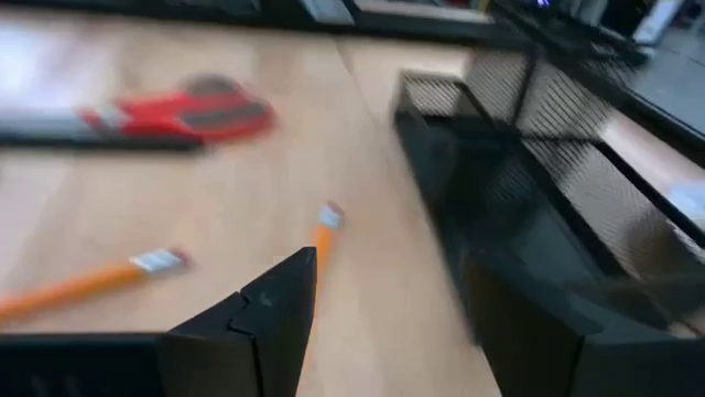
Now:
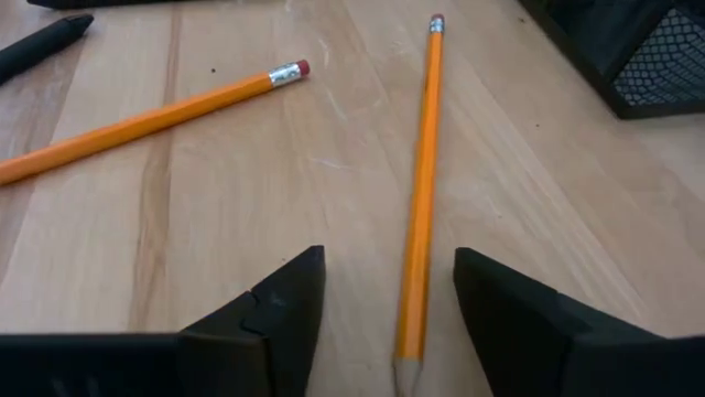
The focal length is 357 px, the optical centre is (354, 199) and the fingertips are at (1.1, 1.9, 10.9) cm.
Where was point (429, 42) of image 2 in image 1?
[321, 234]
